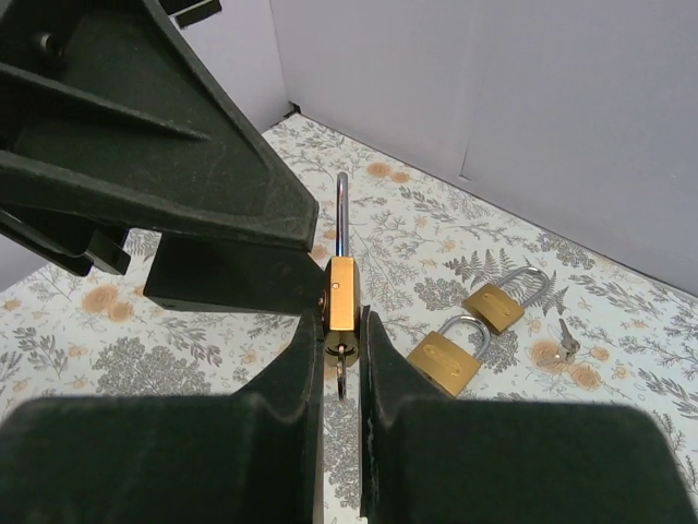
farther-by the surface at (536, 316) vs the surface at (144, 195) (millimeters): 416
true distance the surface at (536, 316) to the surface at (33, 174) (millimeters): 521
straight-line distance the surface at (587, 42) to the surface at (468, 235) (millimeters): 262
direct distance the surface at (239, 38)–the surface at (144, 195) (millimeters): 744
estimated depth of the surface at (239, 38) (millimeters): 725
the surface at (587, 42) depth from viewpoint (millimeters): 458
